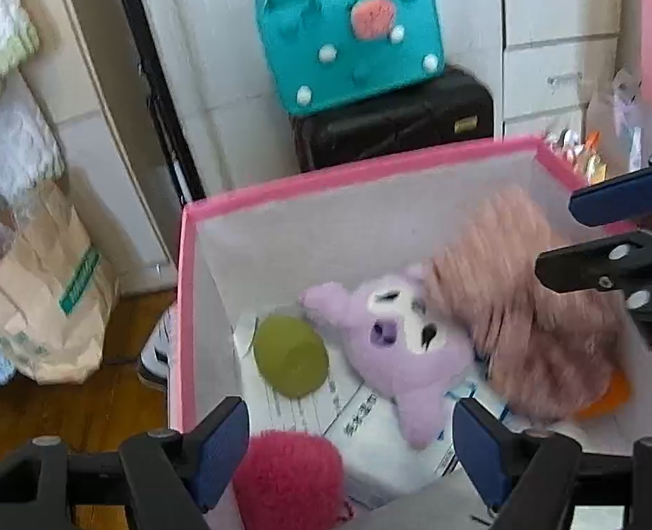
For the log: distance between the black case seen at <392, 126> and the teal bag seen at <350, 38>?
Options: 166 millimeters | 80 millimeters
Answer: 166 millimeters
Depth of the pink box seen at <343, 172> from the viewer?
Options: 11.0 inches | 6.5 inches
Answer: 11.0 inches
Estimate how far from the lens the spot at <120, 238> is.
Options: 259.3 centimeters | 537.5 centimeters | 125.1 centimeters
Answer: 125.1 centimeters
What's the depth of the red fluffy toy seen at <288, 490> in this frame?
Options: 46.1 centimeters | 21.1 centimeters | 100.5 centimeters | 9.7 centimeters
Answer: 21.1 centimeters
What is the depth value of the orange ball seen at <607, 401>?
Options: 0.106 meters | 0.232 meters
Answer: 0.232 meters
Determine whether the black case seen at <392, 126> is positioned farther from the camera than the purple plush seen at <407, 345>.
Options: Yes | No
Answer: Yes
